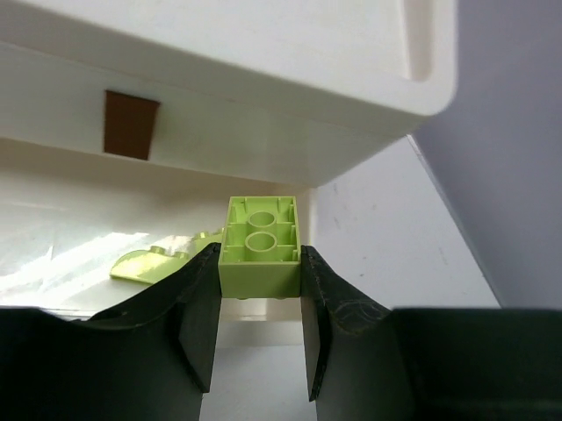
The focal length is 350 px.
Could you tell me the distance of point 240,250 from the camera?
0.14 metres

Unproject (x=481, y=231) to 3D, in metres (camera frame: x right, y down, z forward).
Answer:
(0.311, 0.027, 0.513)

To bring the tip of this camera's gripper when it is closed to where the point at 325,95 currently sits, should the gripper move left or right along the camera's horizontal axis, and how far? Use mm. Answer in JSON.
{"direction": "right", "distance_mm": 25}

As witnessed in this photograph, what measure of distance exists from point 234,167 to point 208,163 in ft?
0.05

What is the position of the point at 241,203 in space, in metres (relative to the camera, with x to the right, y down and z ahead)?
(-0.016, -0.005, 0.162)

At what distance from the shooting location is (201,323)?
10.2cm

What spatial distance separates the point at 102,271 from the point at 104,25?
173 mm

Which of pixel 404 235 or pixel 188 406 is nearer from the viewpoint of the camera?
pixel 188 406

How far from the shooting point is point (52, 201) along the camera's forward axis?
0.743ft

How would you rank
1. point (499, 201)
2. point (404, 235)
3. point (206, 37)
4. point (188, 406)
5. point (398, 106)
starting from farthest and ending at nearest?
point (499, 201) → point (404, 235) → point (398, 106) → point (206, 37) → point (188, 406)

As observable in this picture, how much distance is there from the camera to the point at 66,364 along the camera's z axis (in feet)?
0.14

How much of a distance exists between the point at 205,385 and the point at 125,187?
17.8 cm

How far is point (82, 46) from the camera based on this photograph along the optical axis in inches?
4.28

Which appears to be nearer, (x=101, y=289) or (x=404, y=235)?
(x=101, y=289)

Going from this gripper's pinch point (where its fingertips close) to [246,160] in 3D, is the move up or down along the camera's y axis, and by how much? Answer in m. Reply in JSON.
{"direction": "up", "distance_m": 0.047}

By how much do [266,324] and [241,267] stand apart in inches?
3.28

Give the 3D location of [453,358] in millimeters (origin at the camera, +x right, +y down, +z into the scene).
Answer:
(16, 13, 31)

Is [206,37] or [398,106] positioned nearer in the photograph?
[206,37]

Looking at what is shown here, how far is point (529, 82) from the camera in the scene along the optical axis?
0.41m

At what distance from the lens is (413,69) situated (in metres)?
0.16

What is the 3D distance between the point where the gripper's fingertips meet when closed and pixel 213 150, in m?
0.06

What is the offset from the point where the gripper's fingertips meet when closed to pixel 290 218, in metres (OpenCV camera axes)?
(0.012, -0.014, 0.007)

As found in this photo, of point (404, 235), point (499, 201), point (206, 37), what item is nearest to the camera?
point (206, 37)

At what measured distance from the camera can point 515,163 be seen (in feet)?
1.51

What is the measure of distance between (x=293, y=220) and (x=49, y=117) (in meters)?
0.12

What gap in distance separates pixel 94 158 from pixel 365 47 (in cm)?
19.1

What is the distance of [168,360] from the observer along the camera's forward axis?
2.82 inches
